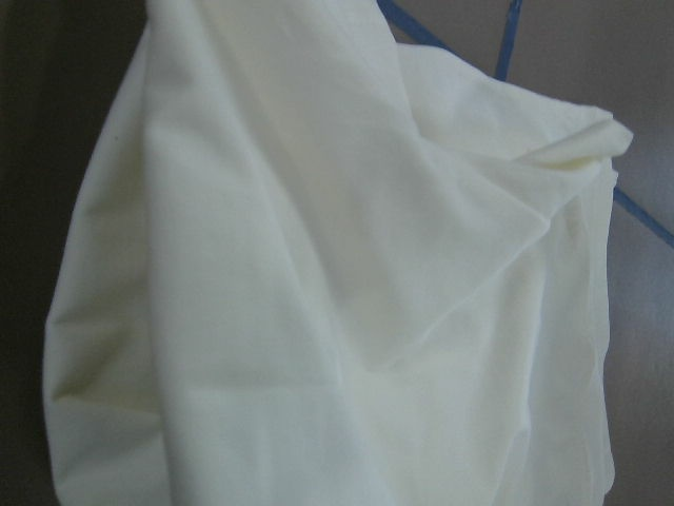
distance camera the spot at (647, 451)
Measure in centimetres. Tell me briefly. Looking through the camera, the spot at (647, 451) is about 39.8cm away.
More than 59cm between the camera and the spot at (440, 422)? No.
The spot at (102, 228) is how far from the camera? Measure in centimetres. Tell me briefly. The distance from the camera to the spot at (102, 228) is 15.2cm.
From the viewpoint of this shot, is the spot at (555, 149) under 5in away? No.
